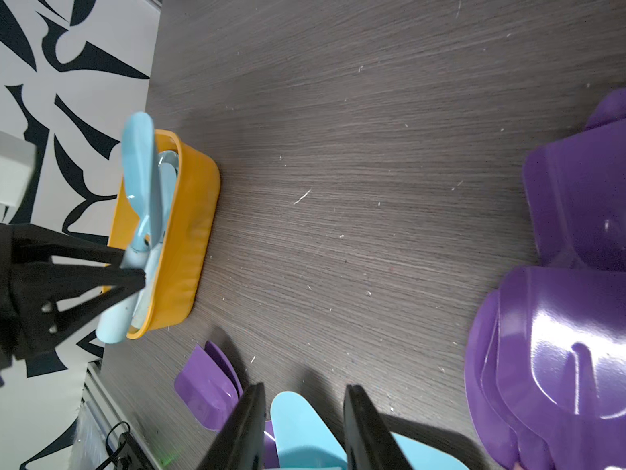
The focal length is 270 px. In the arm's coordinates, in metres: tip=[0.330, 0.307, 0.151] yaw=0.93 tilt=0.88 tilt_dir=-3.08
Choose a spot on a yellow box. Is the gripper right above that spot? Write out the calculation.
Yellow box: pixel (196, 195)
Going straight down, the gripper lands at: (420, 343)
Gap right in the image ≈ -0.233 m
Gap up in the image ≈ 0.138 m
Image right, in the arm's axes = (cos(yaw), sin(yaw)) = (cos(0.93), sin(0.93)) = (0.598, 0.802)
Image up, in the arm's axes = (-sin(yaw), cos(yaw)) = (-0.802, 0.598)
Move = gap right * image right + gap up * image up = -0.233 * (0.598, 0.802) + 0.138 * (-0.802, 0.598) = (-0.250, -0.104) m
Target = tip + move = (0.330, 0.307) + (-0.250, -0.104) = (0.080, 0.203) m
Length of the move = sqrt((-0.250)^2 + (-0.104)^2) = 0.271 m
Lined up (within 0.02 m)? 0.271 >= 0.02, so no
